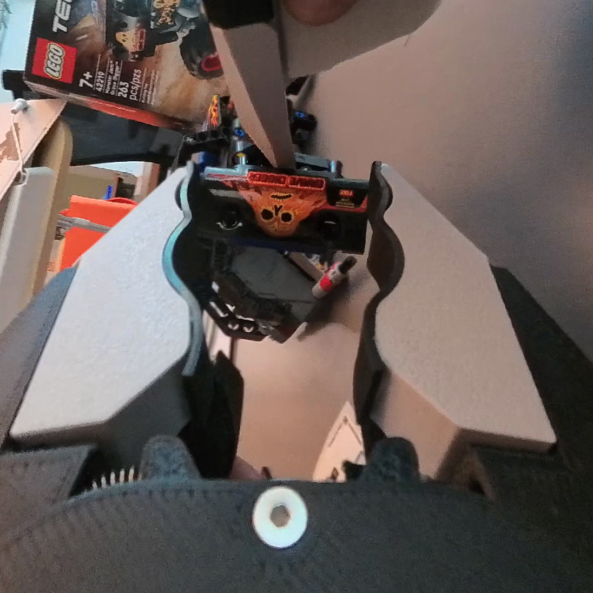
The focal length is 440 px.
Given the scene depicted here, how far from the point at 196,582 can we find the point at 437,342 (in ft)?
0.161

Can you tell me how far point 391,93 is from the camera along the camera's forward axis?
19.2 centimetres

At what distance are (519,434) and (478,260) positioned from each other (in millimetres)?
39

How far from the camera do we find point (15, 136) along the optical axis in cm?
33.9

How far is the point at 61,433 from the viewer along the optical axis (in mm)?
65

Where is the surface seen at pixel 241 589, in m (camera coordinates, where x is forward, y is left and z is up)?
(0.050, 0.006, -0.028)

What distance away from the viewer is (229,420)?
4.88 inches

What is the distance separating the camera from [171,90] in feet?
1.174

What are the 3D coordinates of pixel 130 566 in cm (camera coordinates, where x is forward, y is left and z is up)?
(5.1, 1.7, -2.7)

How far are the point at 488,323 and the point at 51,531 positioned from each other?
71 millimetres

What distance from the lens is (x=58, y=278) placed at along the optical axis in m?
0.087

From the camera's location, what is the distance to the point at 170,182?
116mm

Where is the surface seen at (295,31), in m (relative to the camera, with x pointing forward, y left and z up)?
(0.099, 0.000, 0.068)

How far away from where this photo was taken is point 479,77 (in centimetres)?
14.5

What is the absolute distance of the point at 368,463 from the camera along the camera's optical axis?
6.3 centimetres
